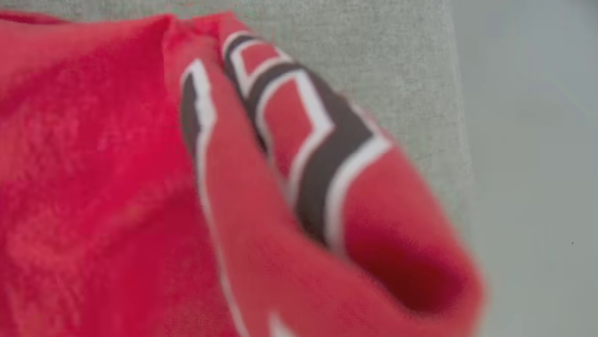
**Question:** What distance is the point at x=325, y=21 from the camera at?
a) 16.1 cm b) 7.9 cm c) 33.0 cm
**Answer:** a

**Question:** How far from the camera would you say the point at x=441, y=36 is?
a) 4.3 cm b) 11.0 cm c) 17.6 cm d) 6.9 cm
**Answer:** c

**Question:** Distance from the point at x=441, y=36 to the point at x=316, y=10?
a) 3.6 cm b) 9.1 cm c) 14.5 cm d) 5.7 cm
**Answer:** d

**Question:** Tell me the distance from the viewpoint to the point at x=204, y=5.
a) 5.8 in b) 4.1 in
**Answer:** a

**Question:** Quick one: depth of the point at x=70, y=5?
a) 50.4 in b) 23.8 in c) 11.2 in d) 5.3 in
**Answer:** d

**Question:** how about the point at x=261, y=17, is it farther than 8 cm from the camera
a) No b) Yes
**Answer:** b

